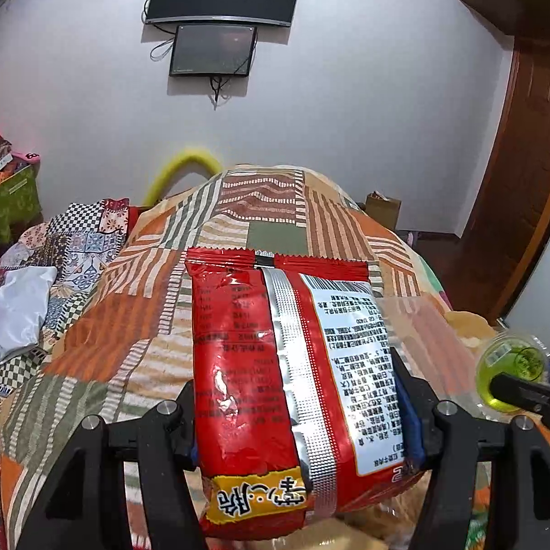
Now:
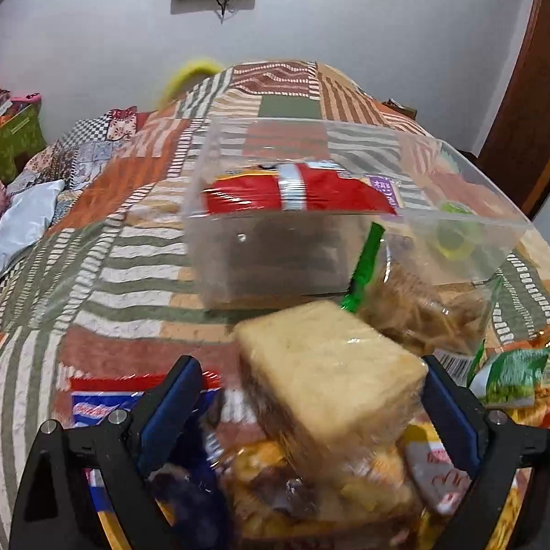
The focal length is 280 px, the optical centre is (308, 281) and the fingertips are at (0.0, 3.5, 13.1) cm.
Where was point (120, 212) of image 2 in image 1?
[121, 378]
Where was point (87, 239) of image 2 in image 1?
[92, 401]
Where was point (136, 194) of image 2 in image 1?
[132, 354]
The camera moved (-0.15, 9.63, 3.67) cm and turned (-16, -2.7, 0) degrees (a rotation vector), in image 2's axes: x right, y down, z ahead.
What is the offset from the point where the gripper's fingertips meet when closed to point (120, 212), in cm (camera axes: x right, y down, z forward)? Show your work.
Same point in image 1: (121, 378)
Lens distortion: too large to triangulate
Depth by eye ≈ 21.4 cm
Right of the camera ≈ -17.7 cm
Down from the camera ≈ -6.5 cm
From the fingertips = (right, down, depth) - fingertips = (-17.7, -6.5, 21.4) - (0.0, 3.5, 13.1) = (-17.7, -10.0, 8.3) cm
Between the fingers? no
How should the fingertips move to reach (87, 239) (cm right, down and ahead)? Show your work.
Same point in image 1: (92, 401)
Lens distortion: too large to triangulate
Depth by eye ≈ 19.5 cm
Right of the camera ≈ -20.4 cm
Down from the camera ≈ -3.9 cm
From the fingertips = (right, down, depth) - fingertips = (-20.4, -3.9, 19.5) - (0.0, 3.5, 13.1) = (-20.4, -7.4, 6.4) cm
Between the fingers? no
